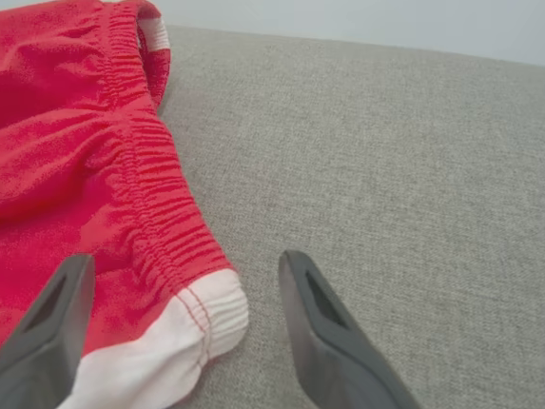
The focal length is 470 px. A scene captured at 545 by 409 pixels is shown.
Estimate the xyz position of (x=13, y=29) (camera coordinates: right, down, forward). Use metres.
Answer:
(-0.117, -0.080, 0.205)

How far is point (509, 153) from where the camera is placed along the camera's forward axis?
0.236m

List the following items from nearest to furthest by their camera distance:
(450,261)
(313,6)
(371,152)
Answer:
(450,261) → (371,152) → (313,6)

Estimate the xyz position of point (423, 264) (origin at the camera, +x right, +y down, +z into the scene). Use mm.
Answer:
(53, 22, 174)

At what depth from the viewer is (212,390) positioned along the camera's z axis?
0.431ft

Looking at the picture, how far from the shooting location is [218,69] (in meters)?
0.292

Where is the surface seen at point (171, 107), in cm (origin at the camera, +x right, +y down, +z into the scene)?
(-5.4, -5.2, 25.1)

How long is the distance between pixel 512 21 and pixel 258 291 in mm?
453

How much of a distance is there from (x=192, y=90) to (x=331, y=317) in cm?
20.2

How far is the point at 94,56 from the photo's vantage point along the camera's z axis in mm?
194

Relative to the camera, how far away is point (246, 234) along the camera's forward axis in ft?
0.583

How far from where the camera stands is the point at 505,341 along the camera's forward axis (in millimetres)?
152

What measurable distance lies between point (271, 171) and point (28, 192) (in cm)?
10.1

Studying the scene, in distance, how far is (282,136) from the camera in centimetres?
23.3

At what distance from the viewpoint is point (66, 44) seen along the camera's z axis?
0.614 feet

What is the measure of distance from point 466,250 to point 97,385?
0.138 metres

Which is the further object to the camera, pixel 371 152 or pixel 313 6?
pixel 313 6

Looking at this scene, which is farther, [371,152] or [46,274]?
[371,152]

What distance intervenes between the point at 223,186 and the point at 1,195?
87mm

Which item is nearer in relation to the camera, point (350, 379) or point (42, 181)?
point (350, 379)

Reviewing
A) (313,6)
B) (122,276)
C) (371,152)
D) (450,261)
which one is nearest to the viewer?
(122,276)

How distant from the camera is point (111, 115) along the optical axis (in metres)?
0.174

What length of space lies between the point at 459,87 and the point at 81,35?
0.209 meters
